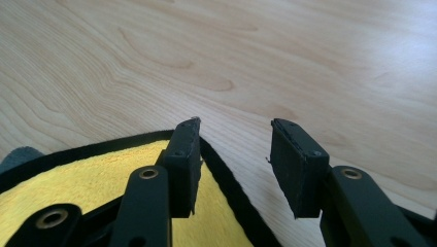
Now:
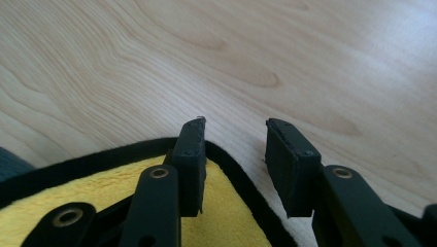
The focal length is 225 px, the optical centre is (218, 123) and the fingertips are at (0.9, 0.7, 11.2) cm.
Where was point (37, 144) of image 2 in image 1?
[56, 148]
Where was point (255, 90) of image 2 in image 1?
[214, 94]
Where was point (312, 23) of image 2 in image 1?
[261, 39]
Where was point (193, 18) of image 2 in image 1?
[169, 47]
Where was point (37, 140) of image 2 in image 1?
[56, 145]
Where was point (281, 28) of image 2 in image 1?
[236, 46]
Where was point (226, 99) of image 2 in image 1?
[192, 103]
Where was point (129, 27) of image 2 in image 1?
[122, 60]
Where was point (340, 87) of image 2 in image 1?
[281, 85]
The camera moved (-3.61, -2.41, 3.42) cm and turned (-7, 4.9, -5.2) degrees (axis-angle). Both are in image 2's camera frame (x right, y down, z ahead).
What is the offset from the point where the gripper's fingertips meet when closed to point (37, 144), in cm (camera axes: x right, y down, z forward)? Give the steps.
Match in image 1: (56, 148)
Lens distortion: small
Corrected for the turn = (56, 148) rotated by (7, -4.9, 5.2) degrees = (25, 105)
Shift in y = 105 − 144 = -39 px
Pixels from centre = 105 − 123 = -18 px
Depth = (focal length × move down − pixels from centre × move ahead) ÷ shift = (225 × (-2.41) − (-18) × 3.42) ÷ (-39) = (-542.25 − (-61.56)) ÷ (-39) = -480.69 ÷ (-39) = 12.3 cm
Right of the camera = (x − centre x) × depth ÷ focal length = (37 − 218) × 12.3 ÷ 225 = -9.9 cm
Down from the camera = (y − centre y) × depth ÷ focal length = (144 − 123) × 12.3 ÷ 225 = 1.1 cm
Offset = (right, down, depth) − fingertips = (-9.9, 1.1, 12.3) − (0.9, 0.7, 11.2) = (-10.8, 0.4, 1.1) cm
Between the fingers? no
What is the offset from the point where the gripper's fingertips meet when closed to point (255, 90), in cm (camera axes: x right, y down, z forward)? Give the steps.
Match in image 1: (214, 94)
Lens distortion: small
Corrected for the turn = (214, 94) rotated by (7, -4.9, 5.2) degrees = (198, 64)
Shift in x = 198 − 255 = -57 px
Pixels from centre = 198 − 218 = -20 px
Depth = (focal length × move right − pixels from centre × move ahead) ÷ shift = (225 × (-3.61) − (-20) × 3.42) ÷ (-57) = (-812.25 − (-68.4)) ÷ (-57) = -743.85 ÷ (-57) = 13.1 cm
Right of the camera = (x − centre x) × depth ÷ focal length = (255 − 218) × 13.1 ÷ 225 = 2.2 cm
Down from the camera = (y − centre y) × depth ÷ focal length = (90 − 123) × 13.1 ÷ 225 = -1.9 cm
Offset = (right, down, depth) − fingertips = (2.2, -1.9, 13.1) − (0.9, 0.7, 11.2) = (1.3, -2.6, 1.9) cm
Between the fingers? no
